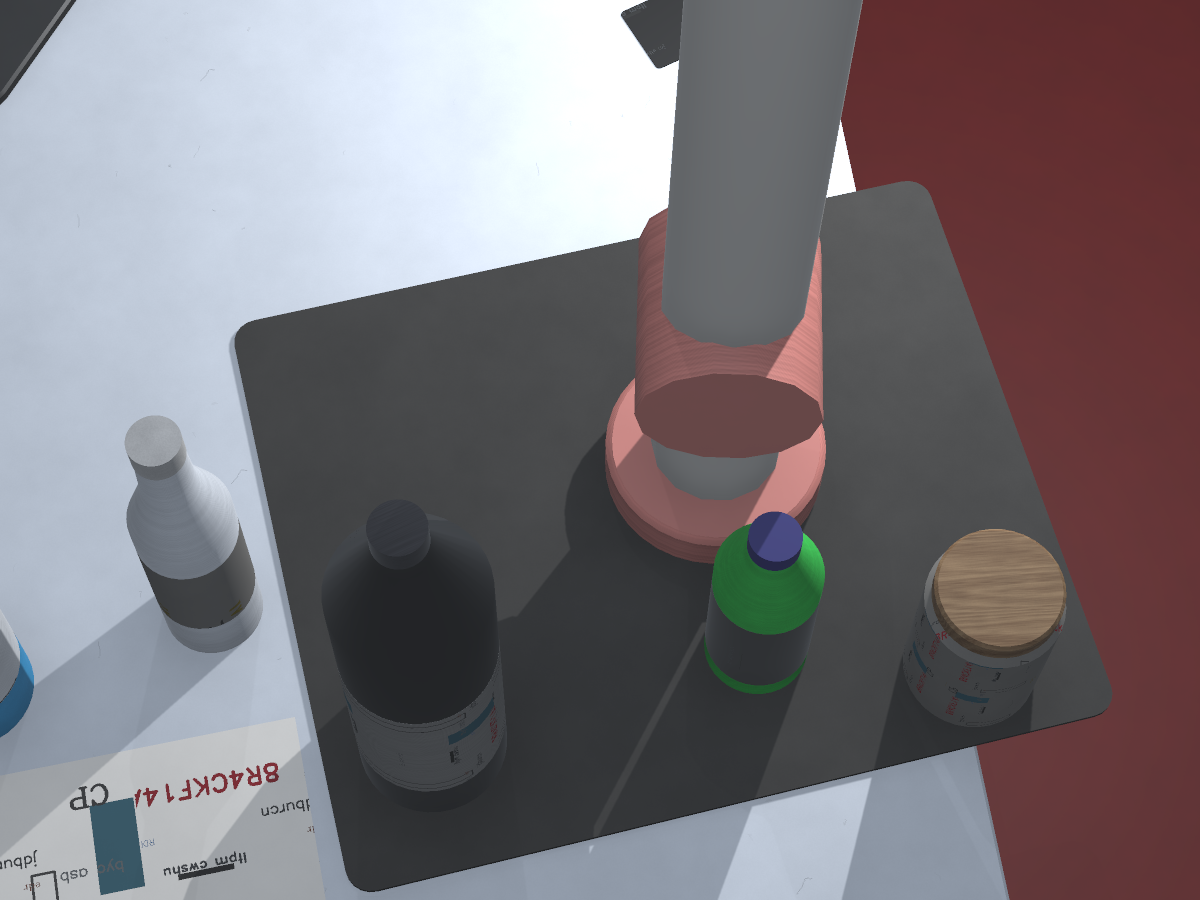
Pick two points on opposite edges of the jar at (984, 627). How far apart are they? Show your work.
Physical size: about 7.8 cm
Edges: (918, 605), (1051, 650)
Size in the image = sqrt((1051 - 918)^2 + (650 - 605)^2) = 140 px
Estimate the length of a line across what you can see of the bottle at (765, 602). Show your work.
Physical size: about 6.1 cm
Edges: (710, 594), (817, 610)
Size in the image = sqrt((817 - 710)^2 + (610 - 594)^2) = 108 px
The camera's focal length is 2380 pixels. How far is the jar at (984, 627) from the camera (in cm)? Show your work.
Distance from the camera = focal length * physical size / size in the image = 2380 * 7.8 / 140 = 132.6 cm
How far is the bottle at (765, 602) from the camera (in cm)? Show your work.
Distance from the camera = focal length * physical size / size in the image = 2380 * 6.1 / 108 = 134.4 cm
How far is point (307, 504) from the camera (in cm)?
148.4
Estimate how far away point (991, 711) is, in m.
1.394
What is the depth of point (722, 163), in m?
1.118
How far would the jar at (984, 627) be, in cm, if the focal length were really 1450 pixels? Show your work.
Distance from the camera = focal length * physical size / size in the image = 1450 * 7.8 / 140 = 80.8 cm
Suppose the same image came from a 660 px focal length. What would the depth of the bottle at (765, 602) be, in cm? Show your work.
Distance from the camera = focal length * physical size / size in the image = 660 * 6.1 / 108 = 37.3 cm
